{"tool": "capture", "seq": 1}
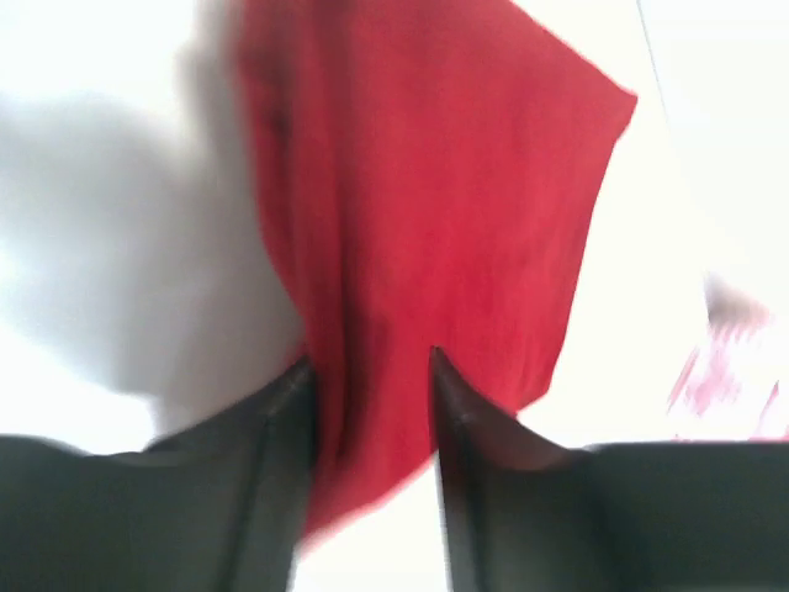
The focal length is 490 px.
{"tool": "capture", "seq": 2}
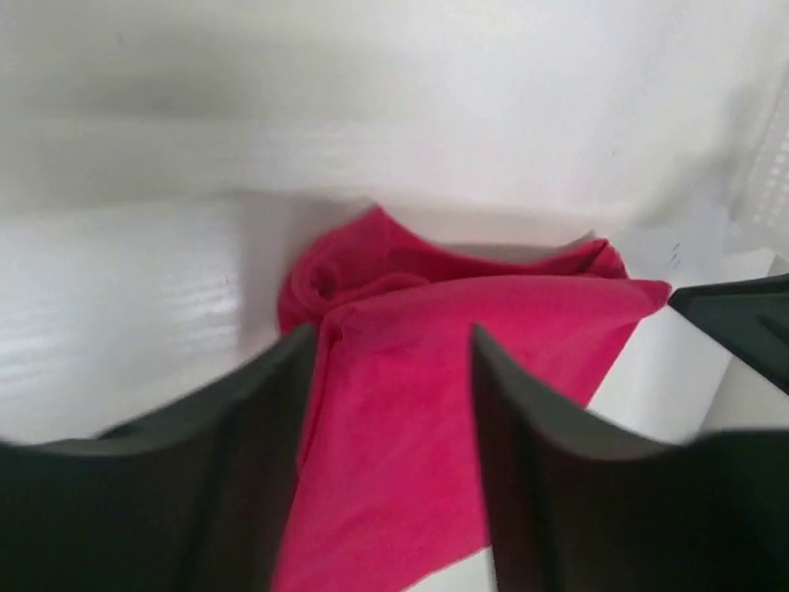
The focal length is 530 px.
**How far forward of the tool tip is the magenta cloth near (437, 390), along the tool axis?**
Approximately 2.6 cm.

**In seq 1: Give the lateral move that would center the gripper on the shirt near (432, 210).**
2.1 cm to the right.

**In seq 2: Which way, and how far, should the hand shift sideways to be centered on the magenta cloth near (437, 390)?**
1.8 cm to the right.

